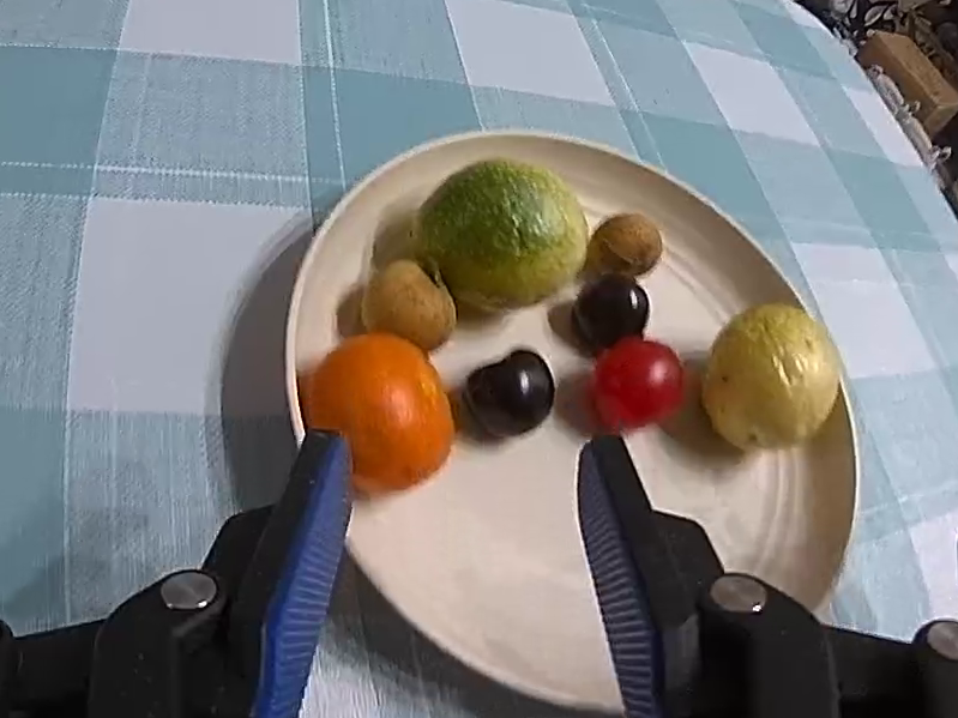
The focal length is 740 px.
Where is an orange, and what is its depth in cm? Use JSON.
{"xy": [380, 406], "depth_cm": 19.3}
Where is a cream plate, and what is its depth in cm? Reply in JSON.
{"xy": [821, 542], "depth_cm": 23.6}
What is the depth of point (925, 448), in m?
0.32
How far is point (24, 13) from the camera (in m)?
0.28
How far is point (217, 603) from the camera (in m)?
0.08
